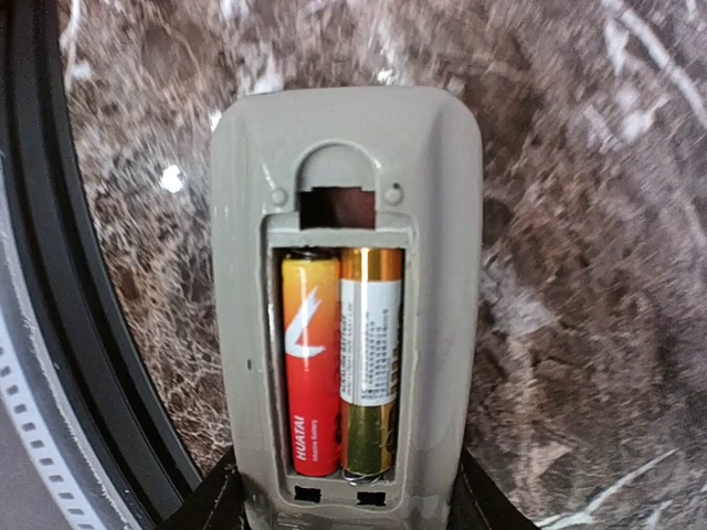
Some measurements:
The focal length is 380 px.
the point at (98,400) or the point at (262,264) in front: point at (262,264)
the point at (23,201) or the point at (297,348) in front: point at (297,348)
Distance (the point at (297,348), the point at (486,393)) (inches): 2.9
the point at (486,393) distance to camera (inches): 4.3
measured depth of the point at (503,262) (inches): 4.1
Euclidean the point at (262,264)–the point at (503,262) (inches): 2.9
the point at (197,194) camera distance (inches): 4.6
